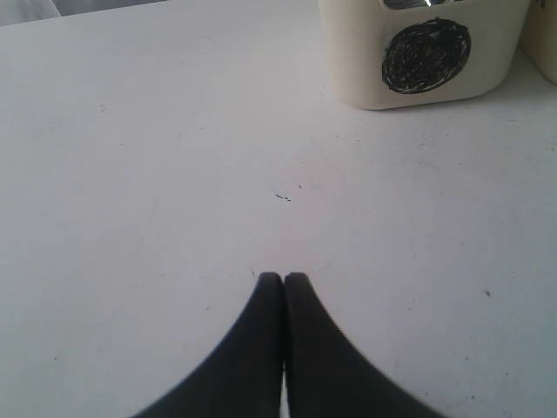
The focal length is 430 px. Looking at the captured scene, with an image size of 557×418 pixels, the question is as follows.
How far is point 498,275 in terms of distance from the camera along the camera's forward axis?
9.95 inches

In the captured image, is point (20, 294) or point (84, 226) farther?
point (84, 226)

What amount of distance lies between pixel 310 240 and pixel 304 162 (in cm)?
8.3

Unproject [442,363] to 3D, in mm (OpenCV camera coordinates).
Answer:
(84, 89, 222)

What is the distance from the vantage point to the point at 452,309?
0.793 ft

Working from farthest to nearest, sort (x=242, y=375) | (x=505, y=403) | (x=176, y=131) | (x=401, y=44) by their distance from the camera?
(x=176, y=131) > (x=401, y=44) > (x=505, y=403) > (x=242, y=375)

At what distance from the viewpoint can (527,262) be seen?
0.26 m

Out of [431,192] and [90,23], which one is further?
[90,23]

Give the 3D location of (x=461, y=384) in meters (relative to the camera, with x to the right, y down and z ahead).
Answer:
(0.090, 0.096, 0.213)

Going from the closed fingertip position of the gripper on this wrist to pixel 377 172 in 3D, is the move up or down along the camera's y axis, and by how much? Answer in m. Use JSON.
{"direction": "up", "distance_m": 0.045}

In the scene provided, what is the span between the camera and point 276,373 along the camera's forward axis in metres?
0.07

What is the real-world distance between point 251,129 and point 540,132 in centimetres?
23.6

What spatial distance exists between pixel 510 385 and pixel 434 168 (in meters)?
0.16

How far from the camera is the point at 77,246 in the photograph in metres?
0.32

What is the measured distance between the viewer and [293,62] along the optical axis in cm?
47.3

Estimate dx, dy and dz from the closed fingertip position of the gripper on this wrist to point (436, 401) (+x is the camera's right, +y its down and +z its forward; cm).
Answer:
(7.5, 7.0, 9.0)

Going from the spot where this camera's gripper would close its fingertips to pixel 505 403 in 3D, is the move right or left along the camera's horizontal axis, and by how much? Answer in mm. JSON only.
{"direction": "right", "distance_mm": 106}

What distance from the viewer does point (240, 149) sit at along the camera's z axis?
0.38 meters

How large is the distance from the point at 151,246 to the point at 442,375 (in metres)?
0.20

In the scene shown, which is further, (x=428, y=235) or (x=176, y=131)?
(x=176, y=131)

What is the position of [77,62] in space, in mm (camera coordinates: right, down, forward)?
(-256, -163, 554)

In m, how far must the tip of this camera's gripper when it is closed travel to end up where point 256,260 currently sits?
0.17

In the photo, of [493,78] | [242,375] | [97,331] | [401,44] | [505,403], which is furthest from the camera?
[493,78]

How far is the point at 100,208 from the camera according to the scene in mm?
347

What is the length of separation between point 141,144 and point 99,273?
14.5 centimetres

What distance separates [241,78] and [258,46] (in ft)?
0.24

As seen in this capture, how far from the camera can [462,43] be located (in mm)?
327
